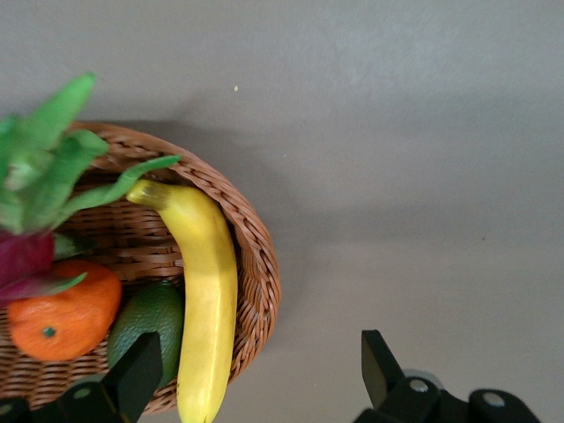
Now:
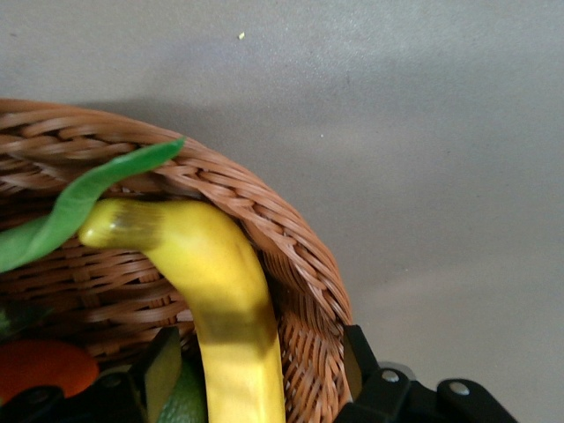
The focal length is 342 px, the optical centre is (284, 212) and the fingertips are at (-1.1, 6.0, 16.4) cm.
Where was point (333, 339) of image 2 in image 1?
[265, 284]
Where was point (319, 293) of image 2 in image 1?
[257, 252]
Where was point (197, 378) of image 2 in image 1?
[181, 300]
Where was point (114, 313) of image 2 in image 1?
[135, 253]
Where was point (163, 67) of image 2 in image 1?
[185, 104]
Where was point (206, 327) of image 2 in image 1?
[189, 263]
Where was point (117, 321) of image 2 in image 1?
[137, 259]
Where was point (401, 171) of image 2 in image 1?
[341, 186]
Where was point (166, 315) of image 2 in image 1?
[168, 259]
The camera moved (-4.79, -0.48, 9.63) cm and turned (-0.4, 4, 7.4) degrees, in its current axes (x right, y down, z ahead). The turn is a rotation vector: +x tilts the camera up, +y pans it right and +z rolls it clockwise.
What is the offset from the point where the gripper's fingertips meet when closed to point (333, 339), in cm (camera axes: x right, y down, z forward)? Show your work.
Match in image 1: (265, 284)
Lens distortion: small
Without the rotation = (265, 284) rotated by (0.4, -4, -7.4) degrees = (250, 285)
Disparity in x = 250 - 333 = -83 px
Pixels from centre = 250 - 284 = -34 px
Depth = (focal length * move right - pixels from centre * move ahead) / disparity = (342 * (-4.79) - (-34) * 9.63) / (-83) = (-1638.18 - (-327.42)) / (-83) = -1310.76 / (-83) = 15.8 cm
Right of the camera = (x - centre x) * depth / focal length = (333 - 284) * 15.8 / 342 = 2.3 cm
Down from the camera = (y - centre y) * depth / focal length = (339 - 212) * 15.8 / 342 = 5.9 cm
From the fingertips = (right, down, depth) - fingertips = (2.3, 5.9, 15.8) - (-1.1, 6.0, 16.4) = (3.4, -0.1, -0.6) cm
Is that point where the fingertips would close? maybe
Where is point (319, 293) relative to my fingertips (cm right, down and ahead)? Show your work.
Match in image 1: (257, 252)
Lens distortion: small
Without the rotation = (257, 252) rotated by (0.4, -4, -7.4) degrees = (238, 255)
Disparity in x = 238 - 319 = -81 px
Pixels from centre = 238 - 284 = -46 px
Depth = (focal length * move right - pixels from centre * move ahead) / disparity = (342 * (-4.79) - (-46) * 9.63) / (-81) = (-1638.18 - (-442.98)) / (-81) = -1195.2 / (-81) = 14.8 cm
Right of the camera = (x - centre x) * depth / focal length = (319 - 284) * 14.8 / 342 = 1.5 cm
Down from the camera = (y - centre y) * depth / focal length = (293 - 212) * 14.8 / 342 = 3.5 cm
From the fingertips = (right, down, depth) - fingertips = (1.5, 3.5, 14.8) - (-1.1, 6.0, 16.4) = (2.6, -2.5, -1.6) cm
Is that point where the fingertips would close? no
